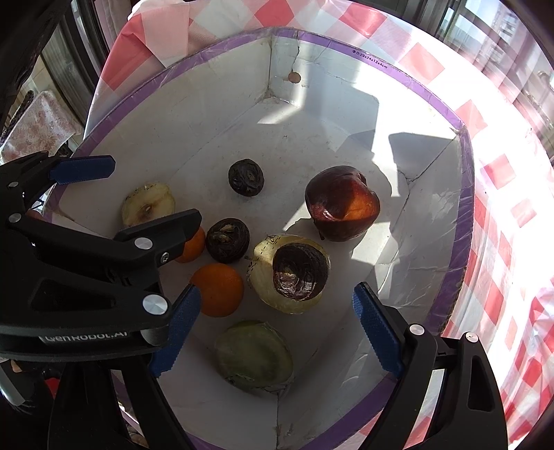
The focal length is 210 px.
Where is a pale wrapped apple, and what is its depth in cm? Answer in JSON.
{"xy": [147, 204], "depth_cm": 17.8}
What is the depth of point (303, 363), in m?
0.17
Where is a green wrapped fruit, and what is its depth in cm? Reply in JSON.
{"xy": [254, 356], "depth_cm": 13.5}
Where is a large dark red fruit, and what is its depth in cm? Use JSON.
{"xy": [341, 207], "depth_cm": 15.6}
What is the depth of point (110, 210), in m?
0.17
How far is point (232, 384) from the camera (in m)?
0.14
